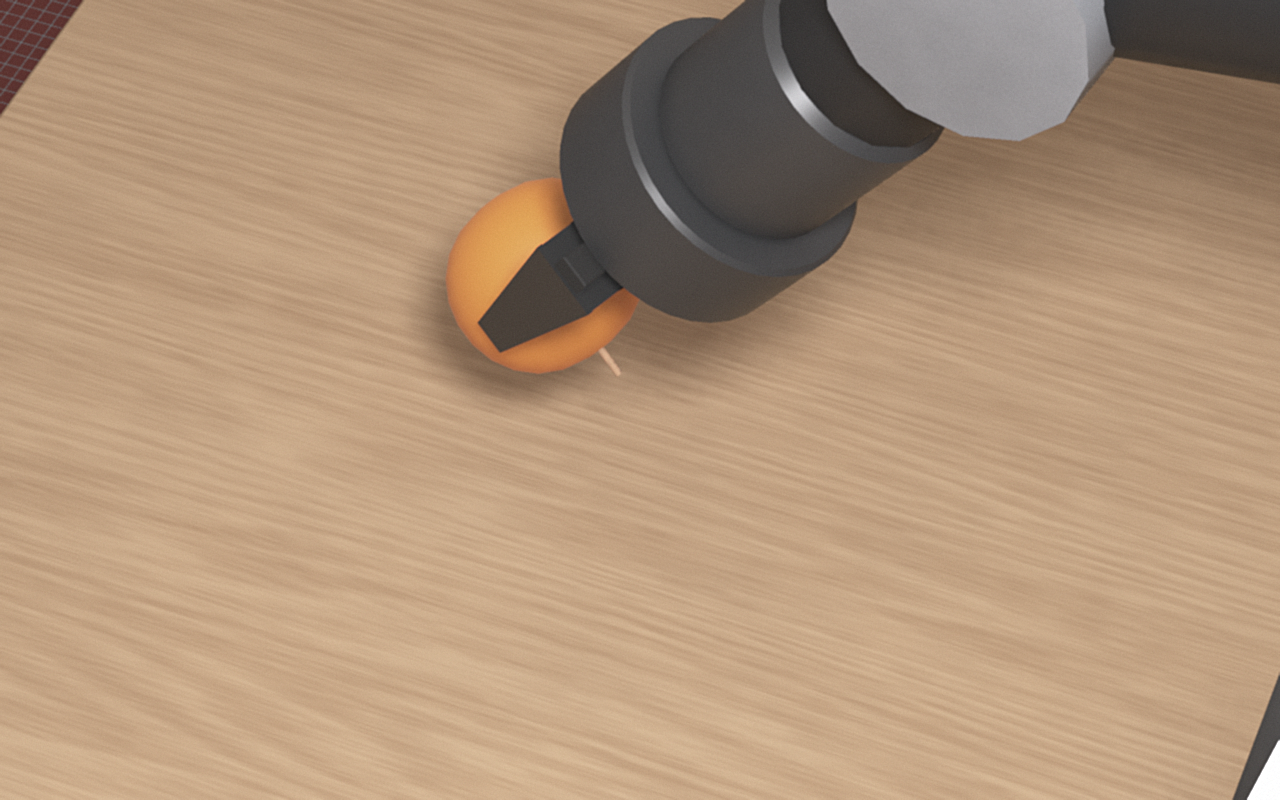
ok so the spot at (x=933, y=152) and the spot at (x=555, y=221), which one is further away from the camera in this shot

the spot at (x=933, y=152)

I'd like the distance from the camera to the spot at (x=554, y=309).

around 81.2cm

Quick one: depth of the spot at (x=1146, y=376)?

around 97.3cm

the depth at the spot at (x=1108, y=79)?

around 106.5cm

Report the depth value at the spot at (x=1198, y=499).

around 93.9cm

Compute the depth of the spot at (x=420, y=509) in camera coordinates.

around 92.8cm

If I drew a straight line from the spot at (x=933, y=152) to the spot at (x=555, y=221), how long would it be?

around 23.4cm

